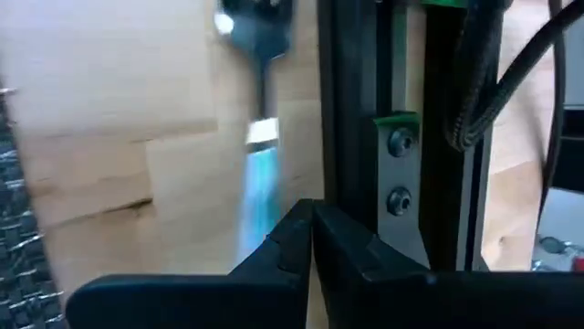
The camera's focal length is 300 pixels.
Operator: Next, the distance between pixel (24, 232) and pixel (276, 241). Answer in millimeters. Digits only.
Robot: 60
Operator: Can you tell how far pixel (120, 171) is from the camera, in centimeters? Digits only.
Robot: 7.8
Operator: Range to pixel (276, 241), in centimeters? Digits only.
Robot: 7.2
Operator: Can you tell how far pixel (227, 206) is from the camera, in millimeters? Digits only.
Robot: 96
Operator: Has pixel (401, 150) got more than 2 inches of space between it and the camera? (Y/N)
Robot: Y.
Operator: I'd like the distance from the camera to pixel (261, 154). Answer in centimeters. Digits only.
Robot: 9.9
